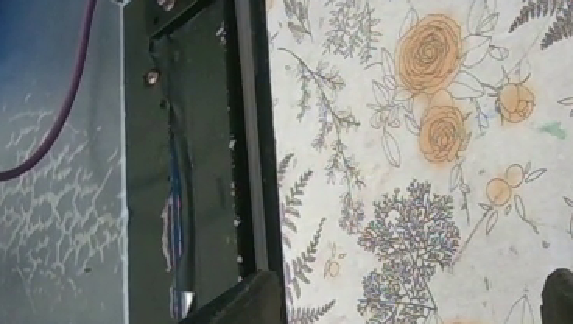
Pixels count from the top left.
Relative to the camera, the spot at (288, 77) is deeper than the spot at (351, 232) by six centimetres.
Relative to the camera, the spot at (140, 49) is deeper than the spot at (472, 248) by twenty-five centimetres.
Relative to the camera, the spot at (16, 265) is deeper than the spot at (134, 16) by ten centimetres.
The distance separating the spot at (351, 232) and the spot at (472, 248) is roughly seven centimetres.
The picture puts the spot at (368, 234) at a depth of thirty-three centimetres.
